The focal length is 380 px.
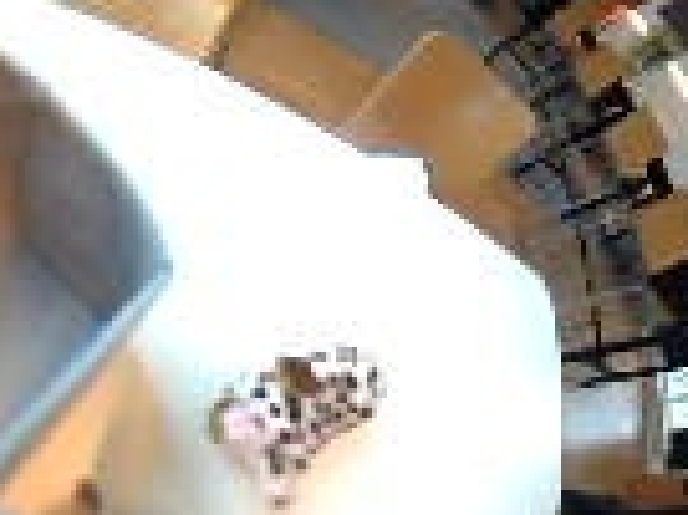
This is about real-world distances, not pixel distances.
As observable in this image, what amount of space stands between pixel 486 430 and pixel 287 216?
0.390 meters

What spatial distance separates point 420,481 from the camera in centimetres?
39.3

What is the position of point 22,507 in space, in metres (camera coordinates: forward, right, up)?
(0.159, -0.208, -0.161)

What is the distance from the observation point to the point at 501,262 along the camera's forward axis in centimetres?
66.6

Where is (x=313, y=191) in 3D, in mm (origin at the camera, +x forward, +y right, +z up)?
(439, -33, 75)

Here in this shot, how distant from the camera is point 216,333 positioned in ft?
1.015

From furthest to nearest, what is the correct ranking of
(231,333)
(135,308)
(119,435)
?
(231,333), (119,435), (135,308)

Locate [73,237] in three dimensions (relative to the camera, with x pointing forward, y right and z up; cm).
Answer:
(18.8, -15.2, 1.8)

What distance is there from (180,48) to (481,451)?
99.1 cm

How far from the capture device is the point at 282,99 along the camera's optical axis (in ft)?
4.775

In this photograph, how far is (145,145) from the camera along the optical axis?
0.333 m

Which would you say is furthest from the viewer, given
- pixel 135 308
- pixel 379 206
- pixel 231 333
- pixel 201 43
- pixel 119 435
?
pixel 201 43

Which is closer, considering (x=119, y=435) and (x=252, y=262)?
(x=119, y=435)

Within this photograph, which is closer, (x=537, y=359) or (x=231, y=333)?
(x=231, y=333)

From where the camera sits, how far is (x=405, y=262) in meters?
0.496

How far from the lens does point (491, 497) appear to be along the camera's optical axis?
46.4 cm

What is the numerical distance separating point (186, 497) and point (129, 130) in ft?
1.098

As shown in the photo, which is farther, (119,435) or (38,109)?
(119,435)

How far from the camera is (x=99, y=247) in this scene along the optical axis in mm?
180

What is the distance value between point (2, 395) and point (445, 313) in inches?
19.47

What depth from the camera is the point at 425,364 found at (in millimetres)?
459

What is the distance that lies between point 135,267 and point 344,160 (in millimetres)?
356

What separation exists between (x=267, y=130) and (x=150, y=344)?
273mm
